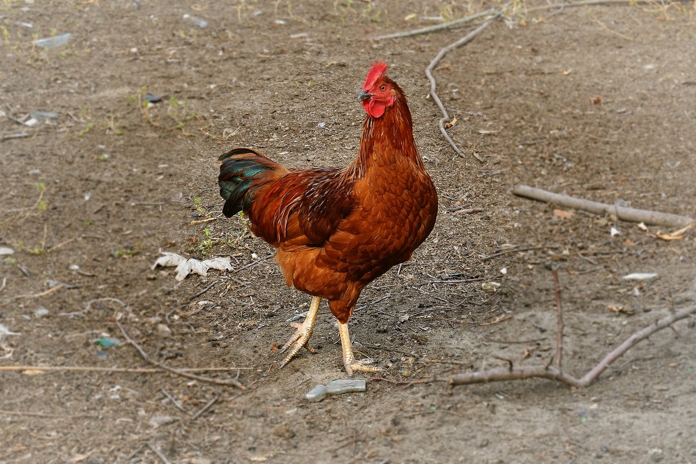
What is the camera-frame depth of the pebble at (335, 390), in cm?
385.5
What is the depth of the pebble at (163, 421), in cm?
361.3
